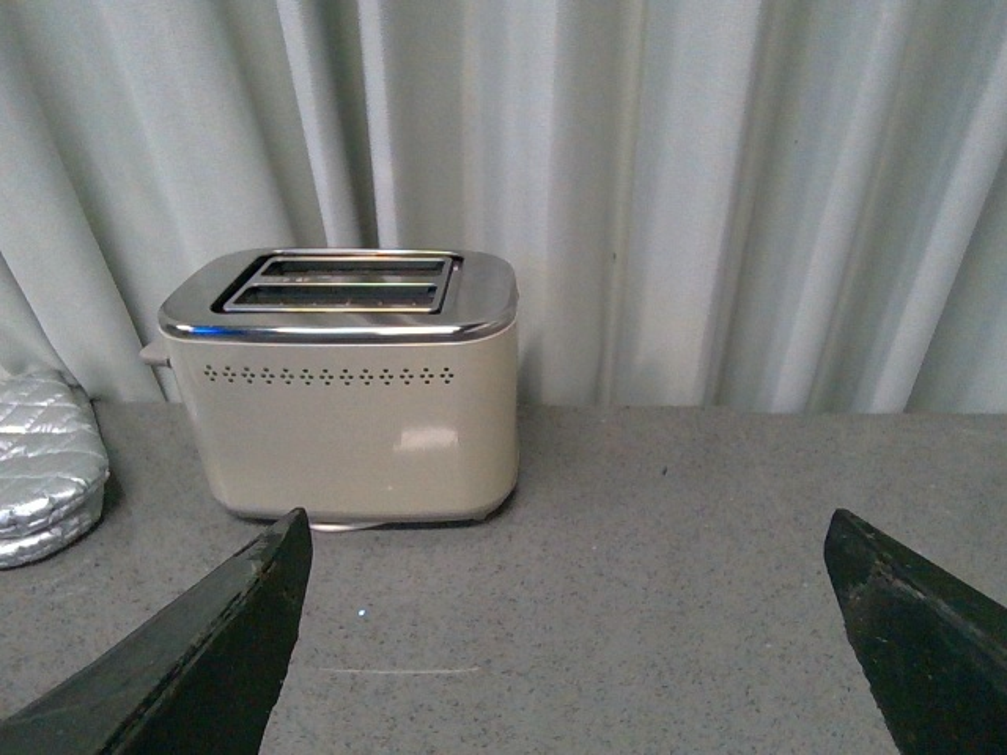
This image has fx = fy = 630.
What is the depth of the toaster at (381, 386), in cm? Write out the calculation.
Actual size ≈ 23.7 cm
Edge pixels: (178, 386), (515, 386)
Apparent size = 515 - 178 = 337 px
Depth = focal length × actual size / apparent size = 630 × 23.7 / 337 = 44.3 cm
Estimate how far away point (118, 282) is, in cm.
62.2
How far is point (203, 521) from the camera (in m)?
0.513
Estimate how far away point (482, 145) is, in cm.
58.6
